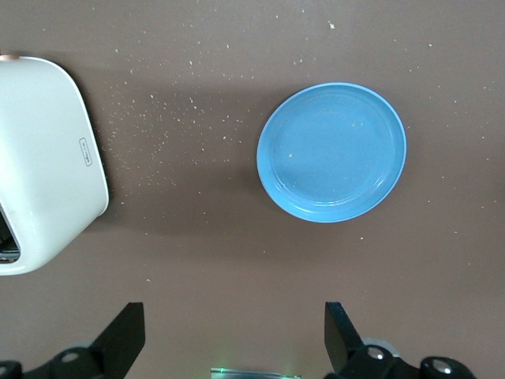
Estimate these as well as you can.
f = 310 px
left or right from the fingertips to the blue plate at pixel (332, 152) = right
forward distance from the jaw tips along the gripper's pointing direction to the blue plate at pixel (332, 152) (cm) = 27.1
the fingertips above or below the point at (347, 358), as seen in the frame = above
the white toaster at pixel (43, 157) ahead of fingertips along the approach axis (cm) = 17.2
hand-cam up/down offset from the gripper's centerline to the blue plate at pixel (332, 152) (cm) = up: 9.5
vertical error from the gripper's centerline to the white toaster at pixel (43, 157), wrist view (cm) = up: 8.6
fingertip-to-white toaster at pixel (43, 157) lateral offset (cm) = left: 21.9
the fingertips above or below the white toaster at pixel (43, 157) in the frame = below
